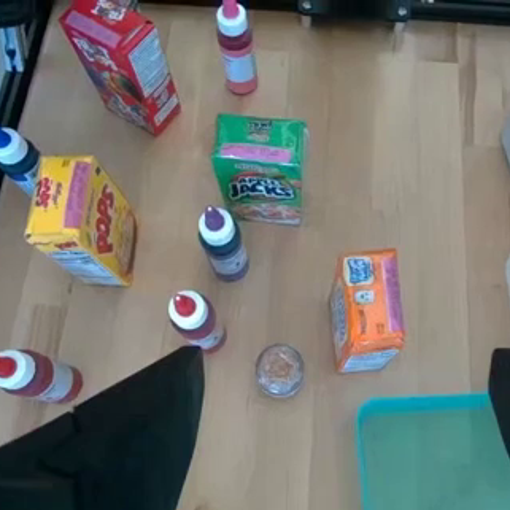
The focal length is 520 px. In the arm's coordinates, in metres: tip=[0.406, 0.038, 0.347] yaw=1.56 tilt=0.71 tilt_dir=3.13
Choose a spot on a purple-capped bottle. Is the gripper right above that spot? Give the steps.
Purple-capped bottle: at (216, 224)
Spot straight below the gripper: (316, 445)
Error right in the image ≈ -0.080 m
Error up in the image ≈ 0.160 m
Image right, in the arm's axes = (cos(yaw), sin(yaw)) = (cos(1.56), sin(1.56)) = (0.011, 1.000)
Image up, in the arm's axes = (-sin(yaw), cos(yaw)) = (-1.000, 0.011)
Move = error right · image right + error up · image up = -0.080 · (0.011, 1.000) + 0.160 · (-1.000, 0.011) = (-0.161, -0.078) m
Target = tip + move = (0.406, 0.038) + (-0.161, -0.078) = (0.245, -0.040) m
Distance to move = √((-0.161)² + (-0.078)²) = 0.179 m
Lined up (within 0.02 m)? 0.179 ≥ 0.02, so no
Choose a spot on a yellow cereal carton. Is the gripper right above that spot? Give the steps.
Yellow cereal carton: at (81, 220)
Spot straight below the gripper: (316, 445)
Error right in the image ≈ -0.177 m
Error up in the image ≈ 0.154 m
Image right, in the arm's axes = (cos(yaw), sin(yaw)) = (cos(1.56), sin(1.56)) = (0.011, 1.000)
Image up, in the arm's axes = (-sin(yaw), cos(yaw)) = (-1.000, 0.011)
Move = error right · image right + error up · image up = -0.177 · (0.011, 1.000) + 0.154 · (-1.000, 0.011) = (-0.156, -0.175) m
Target = tip + move = (0.406, 0.038) + (-0.156, -0.175) = (0.250, -0.137) m
Distance to move = √((-0.156)² + (-0.175)²) = 0.234 m
Lined up (within 0.02 m)? 0.234 ≥ 0.02, so no
